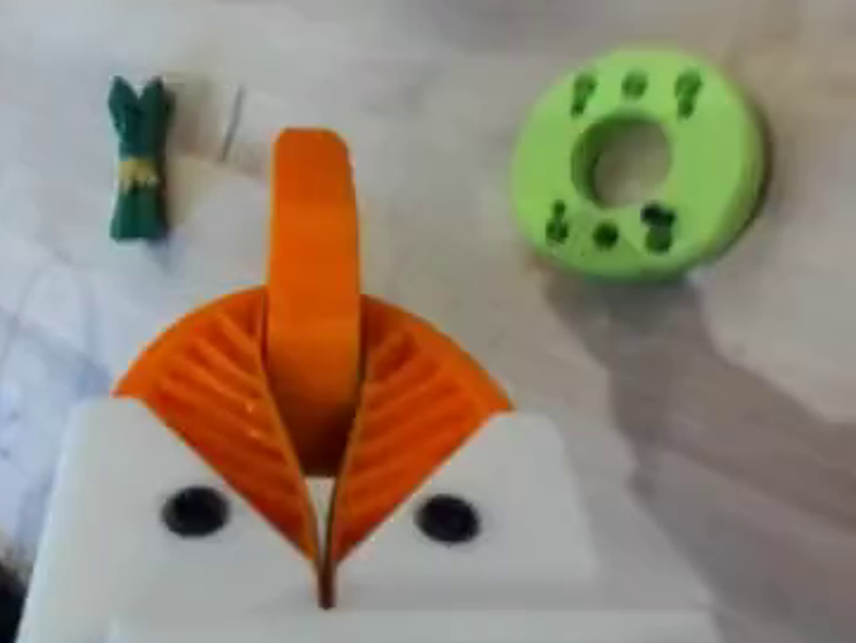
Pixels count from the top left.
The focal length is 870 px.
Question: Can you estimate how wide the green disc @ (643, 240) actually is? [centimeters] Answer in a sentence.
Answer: The green disc @ (643, 240) measures 8.9 centimeters across.

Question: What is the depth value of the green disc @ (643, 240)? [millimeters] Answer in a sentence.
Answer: From the lens, the green disc @ (643, 240) is about 308 millimeters away.

